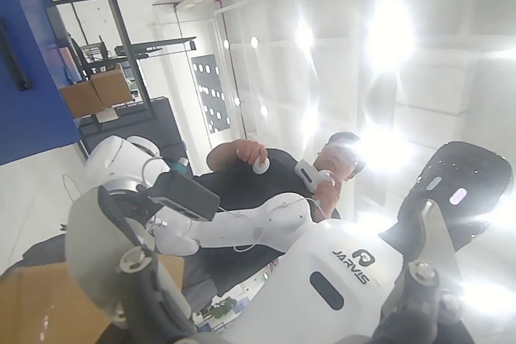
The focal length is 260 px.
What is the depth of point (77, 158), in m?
3.767
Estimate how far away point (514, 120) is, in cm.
354.7
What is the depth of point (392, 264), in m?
0.409
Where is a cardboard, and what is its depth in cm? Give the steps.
Location: (110, 85)
Edges: (97, 93), (125, 82)
Span in the image = √((125 − 97)² + (93 − 82)²) = 30 px
Actual span ≈ 8.1 cm
Depth = focal length × actual span / span in the image = 260 × 8.1 / 30 = 70.2 cm
